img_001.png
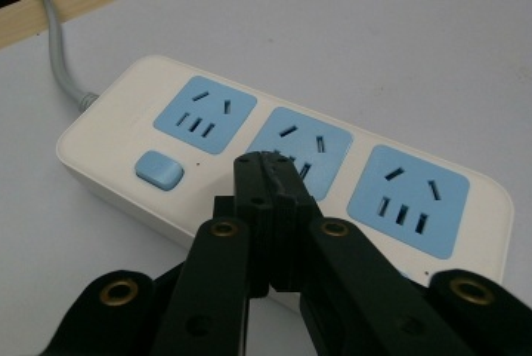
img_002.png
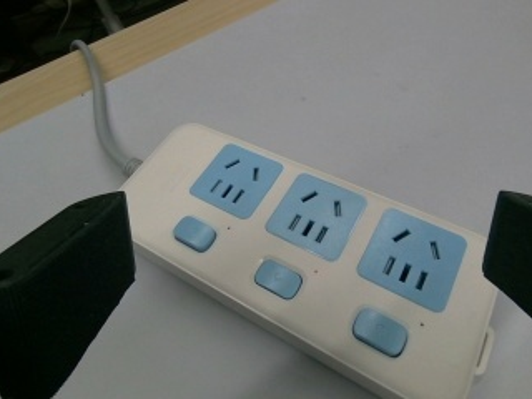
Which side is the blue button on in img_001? left
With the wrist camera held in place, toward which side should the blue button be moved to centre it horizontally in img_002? left
